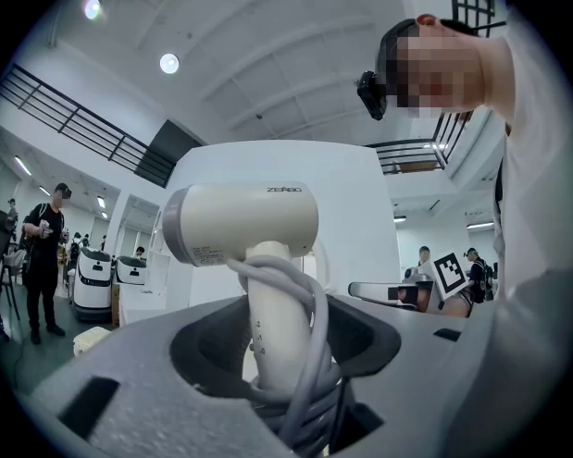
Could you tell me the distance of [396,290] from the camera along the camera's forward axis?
0.166m

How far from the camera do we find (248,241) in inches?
4.33

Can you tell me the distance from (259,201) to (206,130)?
5.812 meters

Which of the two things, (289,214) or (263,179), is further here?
(263,179)

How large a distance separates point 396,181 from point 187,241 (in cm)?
290.8

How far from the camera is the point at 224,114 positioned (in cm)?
404.5

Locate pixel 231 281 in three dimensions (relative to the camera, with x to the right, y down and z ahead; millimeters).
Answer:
(-425, 414, 1011)

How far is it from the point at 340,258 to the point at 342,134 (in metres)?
5.679

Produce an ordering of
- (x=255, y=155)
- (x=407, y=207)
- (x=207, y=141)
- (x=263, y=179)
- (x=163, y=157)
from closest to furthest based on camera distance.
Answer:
(x=263, y=179), (x=255, y=155), (x=407, y=207), (x=163, y=157), (x=207, y=141)

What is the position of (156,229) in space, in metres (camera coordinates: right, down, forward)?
(-1.802, 0.005, 1.527)

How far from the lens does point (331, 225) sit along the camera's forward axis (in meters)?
0.794

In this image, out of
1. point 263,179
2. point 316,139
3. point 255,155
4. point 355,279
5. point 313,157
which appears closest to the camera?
point 355,279

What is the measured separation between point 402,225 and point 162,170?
636.7cm

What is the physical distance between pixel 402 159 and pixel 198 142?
605.3 cm

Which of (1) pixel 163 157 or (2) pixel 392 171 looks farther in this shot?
(1) pixel 163 157

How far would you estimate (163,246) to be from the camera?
131.2 cm

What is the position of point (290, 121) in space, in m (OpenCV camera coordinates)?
(0.144, -3.931, 4.348)

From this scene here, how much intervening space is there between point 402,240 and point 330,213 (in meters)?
3.083

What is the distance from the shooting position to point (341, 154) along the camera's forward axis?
90.0cm

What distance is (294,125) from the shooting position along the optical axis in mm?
4473

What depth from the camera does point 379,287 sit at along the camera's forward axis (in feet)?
0.597

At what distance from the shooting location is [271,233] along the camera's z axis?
112 mm

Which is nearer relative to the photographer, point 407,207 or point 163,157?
point 407,207
